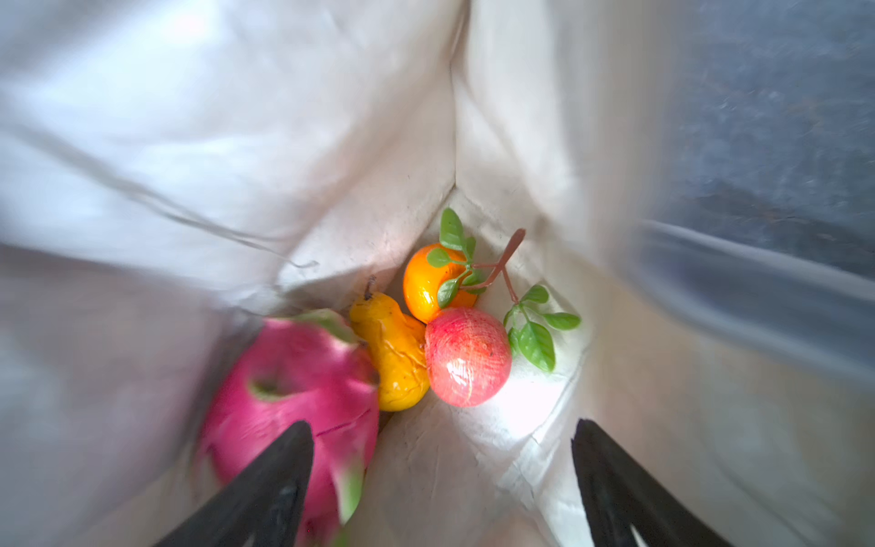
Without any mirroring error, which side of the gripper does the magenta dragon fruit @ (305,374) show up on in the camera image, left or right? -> Left.
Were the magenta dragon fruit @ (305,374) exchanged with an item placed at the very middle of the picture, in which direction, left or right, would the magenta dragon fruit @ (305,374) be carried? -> Right.
